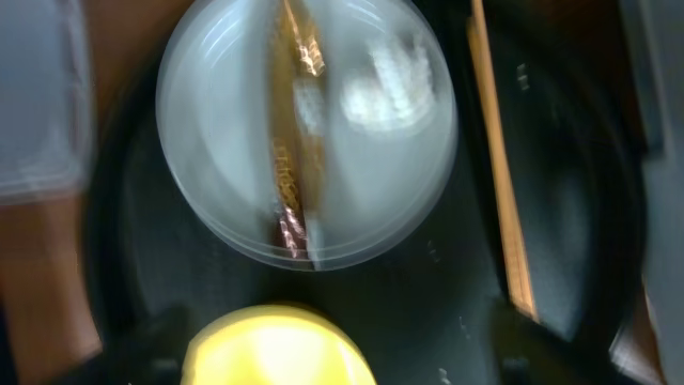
From the camera's view, if a tape measure were pulled out from the gripper to reach the chopstick at (521, 293), which way would it extend, left or right?
right

To push the chopstick at (521, 293) out of the shot without it ever being centred, should the camera turn left or right?
left

